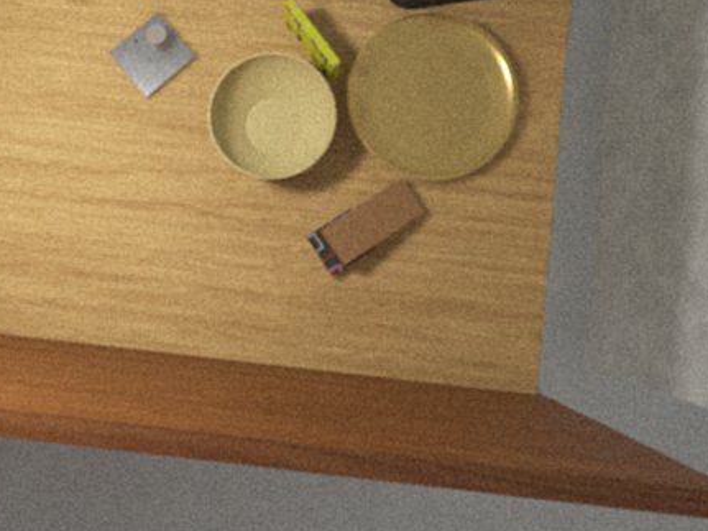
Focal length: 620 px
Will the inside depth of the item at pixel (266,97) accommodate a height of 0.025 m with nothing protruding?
Yes.
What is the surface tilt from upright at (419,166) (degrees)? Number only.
66
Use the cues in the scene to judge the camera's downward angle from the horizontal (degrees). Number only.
85
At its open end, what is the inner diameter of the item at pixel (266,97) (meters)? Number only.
0.151
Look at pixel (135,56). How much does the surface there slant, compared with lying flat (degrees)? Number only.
0
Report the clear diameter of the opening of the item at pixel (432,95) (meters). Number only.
0.212
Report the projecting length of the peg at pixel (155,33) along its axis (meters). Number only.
0.025
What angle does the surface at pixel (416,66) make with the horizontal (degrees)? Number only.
0
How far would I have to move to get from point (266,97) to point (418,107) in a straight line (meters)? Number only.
0.198
